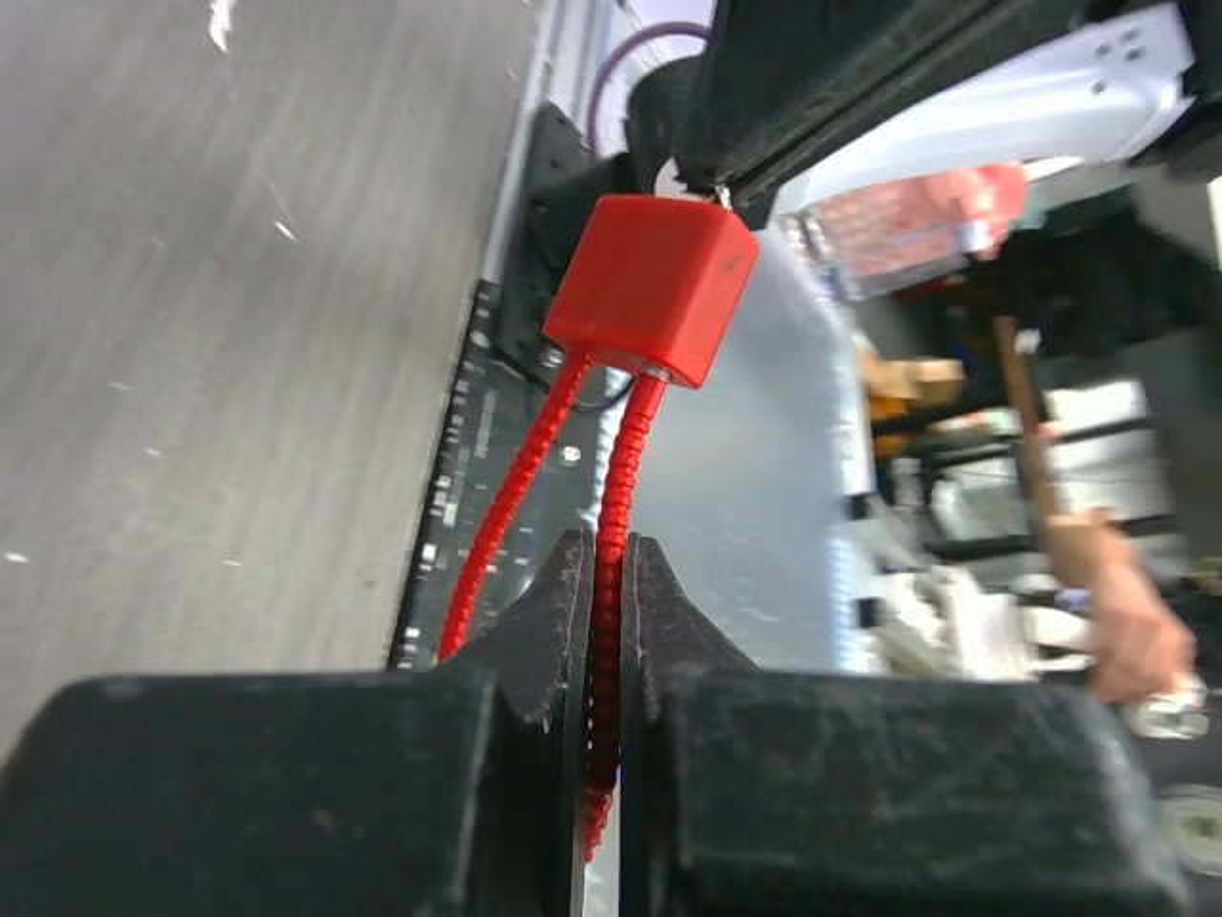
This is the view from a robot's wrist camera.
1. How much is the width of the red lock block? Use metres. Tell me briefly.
The span of the red lock block from edge to edge is 0.031m.
